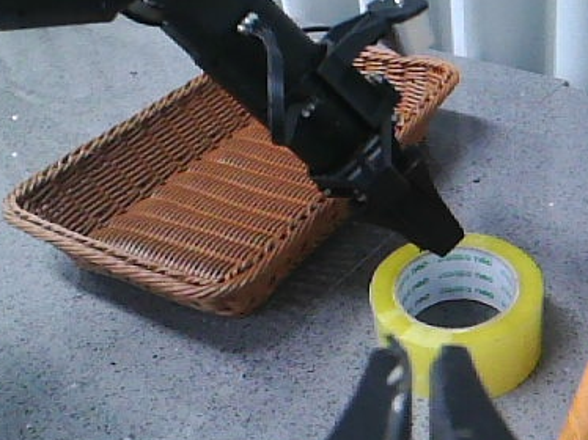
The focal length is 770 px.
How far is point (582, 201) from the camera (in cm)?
62.6
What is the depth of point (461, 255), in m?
0.53
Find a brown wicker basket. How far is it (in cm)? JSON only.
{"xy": [181, 205], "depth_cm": 65.4}
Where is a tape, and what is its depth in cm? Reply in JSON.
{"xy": [486, 271], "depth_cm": 52.8}
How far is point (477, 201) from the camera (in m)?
0.64
